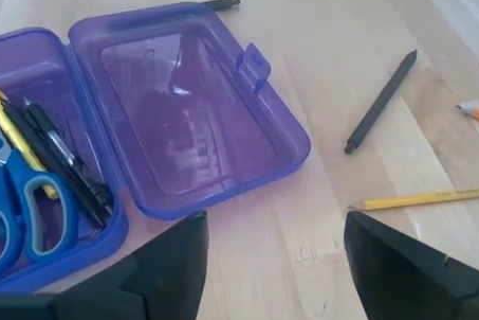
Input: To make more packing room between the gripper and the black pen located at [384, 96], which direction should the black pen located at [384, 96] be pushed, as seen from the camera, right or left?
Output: right
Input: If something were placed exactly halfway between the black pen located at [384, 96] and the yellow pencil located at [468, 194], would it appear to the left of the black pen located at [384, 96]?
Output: no
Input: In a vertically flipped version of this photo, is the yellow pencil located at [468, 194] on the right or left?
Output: right
